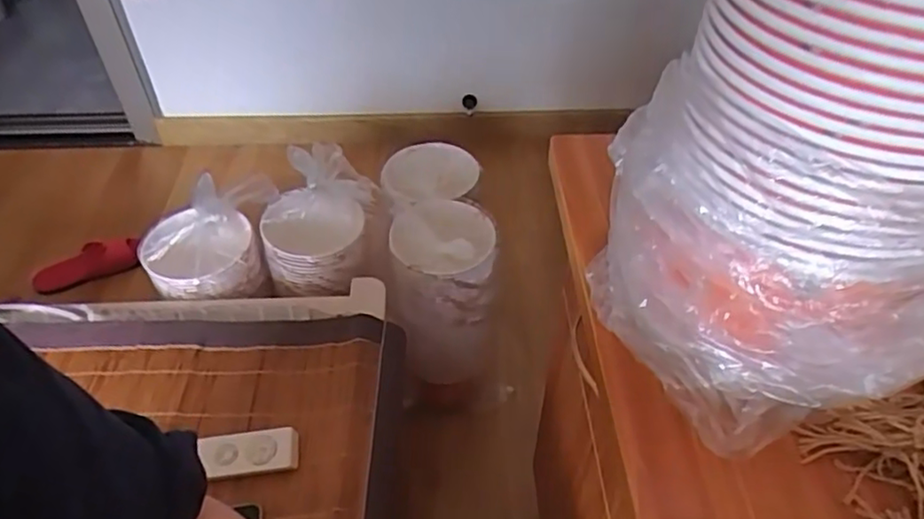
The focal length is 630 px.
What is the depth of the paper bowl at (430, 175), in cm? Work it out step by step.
Endpoints: (380, 174), (480, 169)
Real span ≈ 18.0 cm
Span in the image = √((480 − 380)² + (174 − 169)²) = 100 px
Distance = focal length × real span / span in the image = 630 × 18.0 / 100 = 113.4 cm
